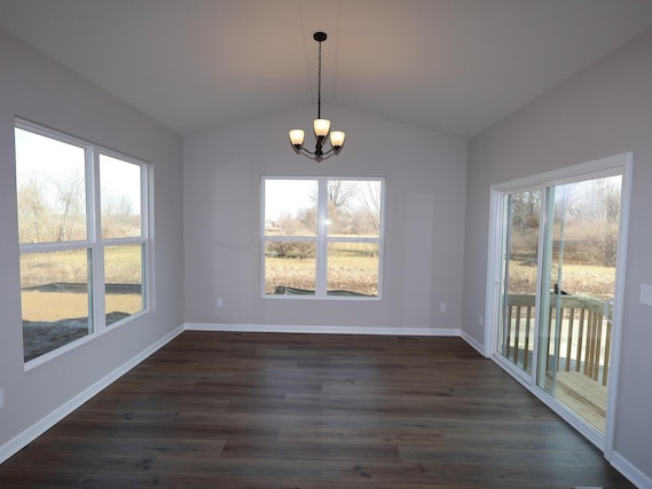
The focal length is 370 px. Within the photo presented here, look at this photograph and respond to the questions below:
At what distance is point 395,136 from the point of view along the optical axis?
5.06 metres

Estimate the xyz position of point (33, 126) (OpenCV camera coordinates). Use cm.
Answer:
(-204, -83, 257)

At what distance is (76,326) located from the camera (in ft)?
10.1

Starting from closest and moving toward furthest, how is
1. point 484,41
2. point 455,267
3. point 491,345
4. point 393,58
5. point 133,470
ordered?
point 133,470
point 484,41
point 393,58
point 491,345
point 455,267

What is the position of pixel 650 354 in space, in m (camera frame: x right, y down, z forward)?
(1.87, 0.63, 2.18)

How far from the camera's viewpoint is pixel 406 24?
270 cm

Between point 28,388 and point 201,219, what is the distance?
294 cm

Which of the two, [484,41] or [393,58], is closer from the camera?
[484,41]

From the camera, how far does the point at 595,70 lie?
2634mm

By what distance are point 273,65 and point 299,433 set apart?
3.21 m

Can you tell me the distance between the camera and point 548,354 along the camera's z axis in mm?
3292

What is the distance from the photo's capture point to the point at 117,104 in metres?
3.50

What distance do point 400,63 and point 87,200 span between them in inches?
118

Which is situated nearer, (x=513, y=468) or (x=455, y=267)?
(x=513, y=468)

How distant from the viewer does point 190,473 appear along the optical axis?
88.4 inches

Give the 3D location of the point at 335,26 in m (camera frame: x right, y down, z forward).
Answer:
(0.07, -1.68, 2.87)

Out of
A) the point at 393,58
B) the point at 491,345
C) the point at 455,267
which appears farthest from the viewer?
the point at 455,267

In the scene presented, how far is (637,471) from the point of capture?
224 centimetres

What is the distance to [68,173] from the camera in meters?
2.96

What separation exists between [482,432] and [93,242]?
3.52m

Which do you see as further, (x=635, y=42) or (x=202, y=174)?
(x=202, y=174)

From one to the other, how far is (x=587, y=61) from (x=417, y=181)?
2.54 meters

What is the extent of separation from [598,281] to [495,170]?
74.4 inches
